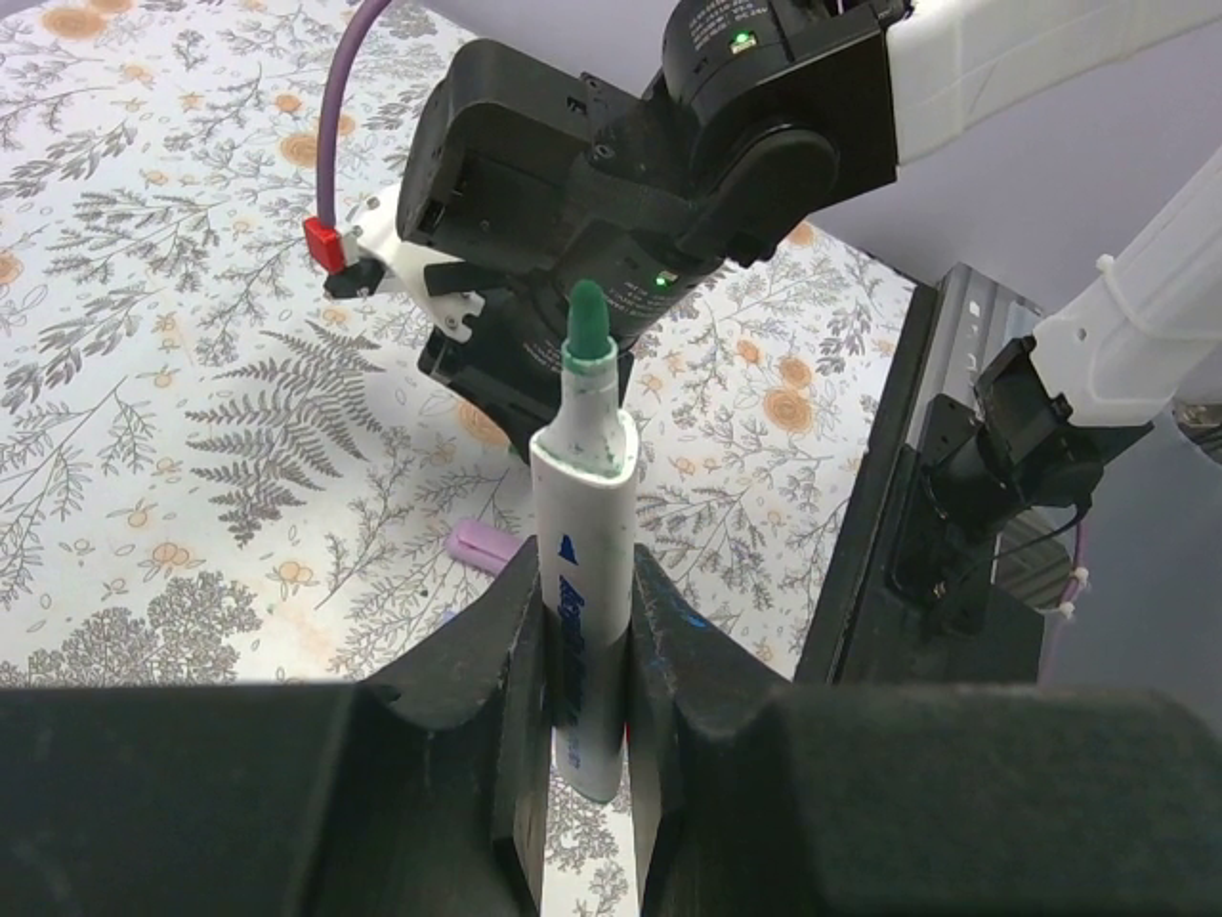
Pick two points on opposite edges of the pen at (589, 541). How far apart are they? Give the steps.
Real size ≈ 1.2 cm
Edges: (539, 541), (632, 541)
Size in pixels = 632 - 539 = 93 px
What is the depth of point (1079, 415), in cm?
40.4
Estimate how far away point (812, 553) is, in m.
0.49
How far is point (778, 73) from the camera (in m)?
0.22
